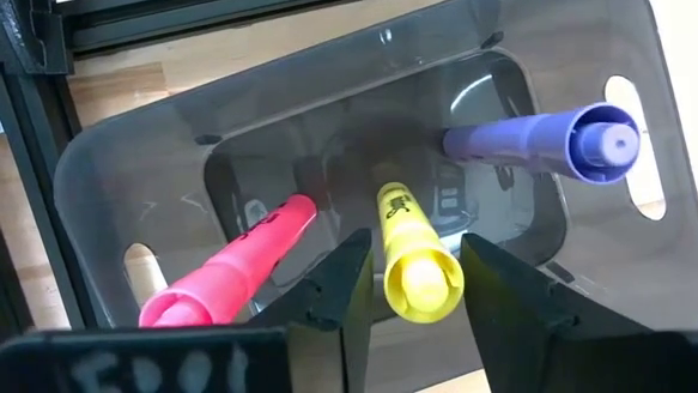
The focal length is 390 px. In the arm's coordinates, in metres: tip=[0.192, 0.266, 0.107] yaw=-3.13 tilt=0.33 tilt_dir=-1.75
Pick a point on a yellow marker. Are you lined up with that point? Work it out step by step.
Yellow marker: pixel (407, 231)
Spot straight below the gripper: (422, 248)
Offset right in the image ~ -0.005 m
Offset up in the image ~ 0.006 m
Image right, in the arm's axes = (cos(yaw), sin(yaw)) = (cos(-3.13), sin(-3.13)) = (-1.000, -0.012)
Image up, in the arm's axes = (-sin(yaw), cos(yaw)) = (0.012, -1.000)
Move = offset right * image right + offset up * image up = -0.005 * (-1.000, -0.012) + 0.006 * (0.012, -1.000) = (0.005, -0.006) m
New position = tip + move = (0.192, 0.266) + (0.005, -0.006) = (0.197, 0.260) m
Distance to move = sqrt(0.005**2 + (-0.006)**2) = 0.008 m
Lined up (within 0.02 m)? 0.008 < 0.02, so yes
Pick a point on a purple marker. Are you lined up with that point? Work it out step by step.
Purple marker: pixel (551, 145)
Spot straight below the gripper: (422, 248)
Offset right in the image ~ 0.028 m
Offset up in the image ~ 0.028 m
Image right, in the arm's axes = (cos(yaw), sin(yaw)) = (cos(-3.13), sin(-3.13)) = (-1.000, -0.012)
Image up, in the arm's axes = (-sin(yaw), cos(yaw)) = (0.012, -1.000)
Move = offset right * image right + offset up * image up = 0.028 * (-1.000, -0.012) + 0.028 * (0.012, -1.000) = (-0.028, -0.028) m
New position = tip + move = (0.192, 0.266) + (-0.028, -0.028) = (0.164, 0.238) m
Distance to move = sqrt((-0.028)**2 + (-0.028)**2) = 0.040 m
Lined up (within 0.02 m)? 0.040 >= 0.02, so no
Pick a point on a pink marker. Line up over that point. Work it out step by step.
Pink marker: pixel (229, 276)
Spot straight below the gripper: (422, 248)
Offset right in the image ~ -0.051 m
Offset up in the image ~ -0.005 m
Image right, in the arm's axes = (cos(yaw), sin(yaw)) = (cos(-3.13), sin(-3.13)) = (-1.000, -0.012)
Image up, in the arm's axes = (-sin(yaw), cos(yaw)) = (0.012, -1.000)
Move = offset right * image right + offset up * image up = -0.051 * (-1.000, -0.012) + (-0.005) * (0.012, -1.000) = (0.051, 0.006) m
New position = tip + move = (0.192, 0.266) + (0.051, 0.006) = (0.243, 0.272) m
Distance to move = sqrt(0.051**2 + 0.006**2) = 0.051 m
Lined up before the move (within 0.02 m)? 0.051 >= 0.02, so no
